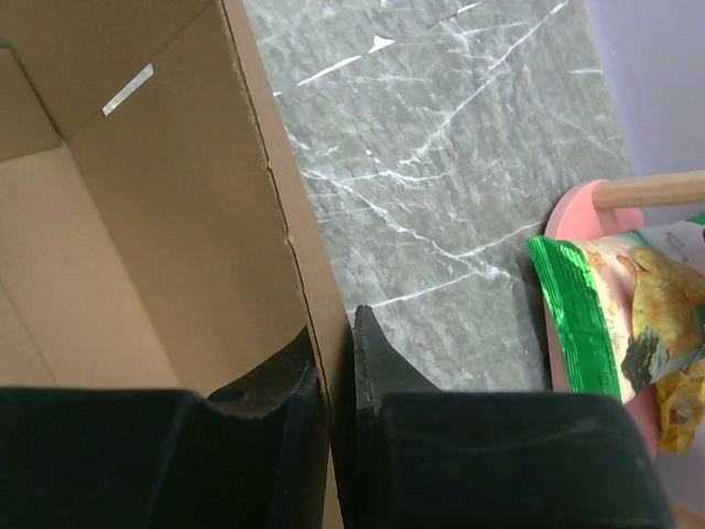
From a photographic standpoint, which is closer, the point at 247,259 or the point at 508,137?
the point at 247,259

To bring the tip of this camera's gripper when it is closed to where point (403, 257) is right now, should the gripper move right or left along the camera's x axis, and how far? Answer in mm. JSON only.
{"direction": "right", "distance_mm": 42}

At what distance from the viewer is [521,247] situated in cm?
44.7

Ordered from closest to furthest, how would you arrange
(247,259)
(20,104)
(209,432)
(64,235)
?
(209,432) < (247,259) < (20,104) < (64,235)

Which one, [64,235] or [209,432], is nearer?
[209,432]

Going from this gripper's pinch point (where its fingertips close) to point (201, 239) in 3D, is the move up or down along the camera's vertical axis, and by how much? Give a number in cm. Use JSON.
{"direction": "up", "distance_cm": 2.9}

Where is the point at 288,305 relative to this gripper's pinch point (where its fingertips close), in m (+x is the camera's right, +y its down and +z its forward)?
(-0.024, -0.001, 0.024)

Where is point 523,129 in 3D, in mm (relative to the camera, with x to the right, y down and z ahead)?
(167, -135, 441)

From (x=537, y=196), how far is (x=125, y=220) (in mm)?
387

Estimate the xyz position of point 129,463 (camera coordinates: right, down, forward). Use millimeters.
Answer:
(-17, 14, 31)

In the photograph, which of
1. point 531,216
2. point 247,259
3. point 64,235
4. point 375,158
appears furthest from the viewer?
point 531,216

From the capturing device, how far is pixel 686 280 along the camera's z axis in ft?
1.300

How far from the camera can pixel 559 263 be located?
39.3 centimetres

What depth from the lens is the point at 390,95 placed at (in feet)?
1.181

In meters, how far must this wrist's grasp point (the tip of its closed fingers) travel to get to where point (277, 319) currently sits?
0.045

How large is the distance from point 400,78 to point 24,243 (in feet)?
0.956

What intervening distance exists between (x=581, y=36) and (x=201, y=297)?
0.500 meters

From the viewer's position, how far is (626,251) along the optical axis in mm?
399

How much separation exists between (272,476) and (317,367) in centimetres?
3.7

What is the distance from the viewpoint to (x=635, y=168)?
0.546 metres

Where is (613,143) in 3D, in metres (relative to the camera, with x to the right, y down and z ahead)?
(0.305, -0.143, 0.520)

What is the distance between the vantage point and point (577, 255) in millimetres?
386

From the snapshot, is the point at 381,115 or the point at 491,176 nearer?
the point at 381,115

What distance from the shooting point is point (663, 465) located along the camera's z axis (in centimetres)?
53.9

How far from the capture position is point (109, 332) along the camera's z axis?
0.261m

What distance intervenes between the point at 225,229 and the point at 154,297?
0.100 meters

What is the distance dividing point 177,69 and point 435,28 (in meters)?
0.292
